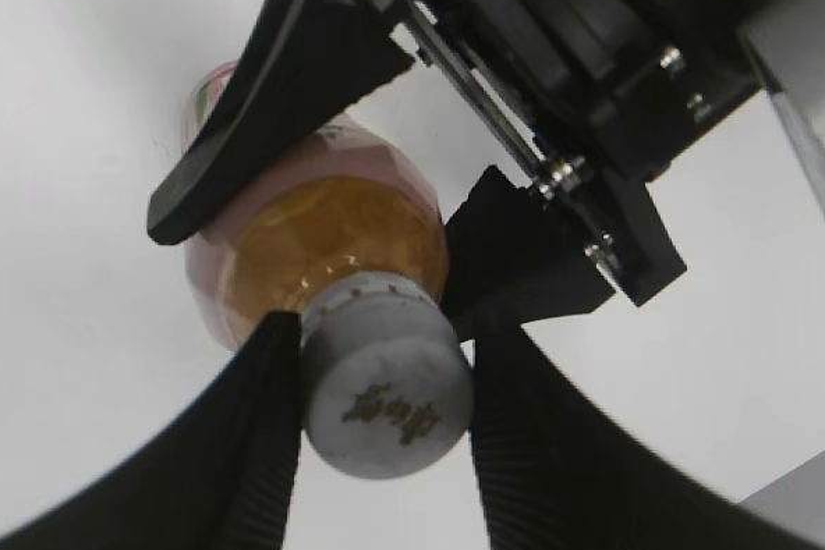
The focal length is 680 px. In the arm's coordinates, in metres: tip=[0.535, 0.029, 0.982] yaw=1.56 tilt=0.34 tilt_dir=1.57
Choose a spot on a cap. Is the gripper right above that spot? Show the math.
Cap: pixel (386, 394)
Where the gripper would land: (389, 365)
Offset right in the picture ≈ -0.004 m
Offset up in the picture ≈ 0.002 m
Picture right, in the arm's axes = (cos(yaw), sin(yaw)) = (cos(1.56), sin(1.56)) = (0.011, 1.000)
Picture up, in the arm's axes = (-sin(yaw), cos(yaw)) = (-1.000, 0.011)
Move = offset right × picture right + offset up × picture up = -0.004 × (0.011, 1.000) + 0.002 × (-1.000, 0.011) = (-0.002, -0.004) m
Target = tip + move = (0.535, 0.029) + (-0.002, -0.004) = (0.533, 0.025) m
Length of the move = √((-0.002)² + (-0.004)²) = 0.004 m
Lined up (within 0.02 m)? 0.004 < 0.02, so yes
